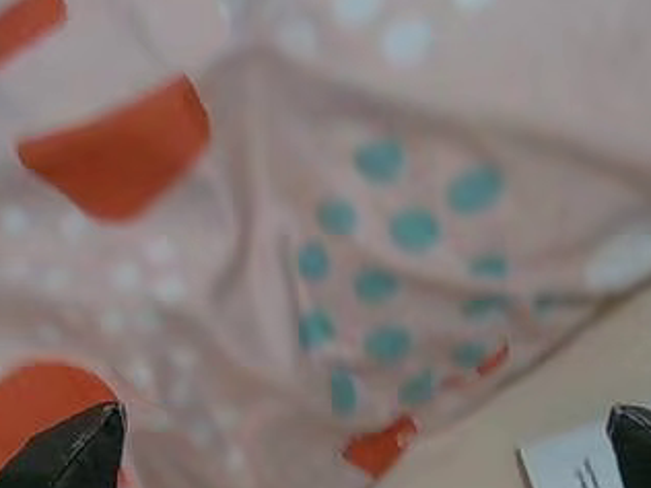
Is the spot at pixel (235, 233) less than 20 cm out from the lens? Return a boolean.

false

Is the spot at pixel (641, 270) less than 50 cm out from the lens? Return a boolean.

true

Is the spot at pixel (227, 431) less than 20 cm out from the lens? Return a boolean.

false

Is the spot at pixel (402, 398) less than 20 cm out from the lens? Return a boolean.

false

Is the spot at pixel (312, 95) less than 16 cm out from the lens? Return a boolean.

false

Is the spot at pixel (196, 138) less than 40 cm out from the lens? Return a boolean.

true

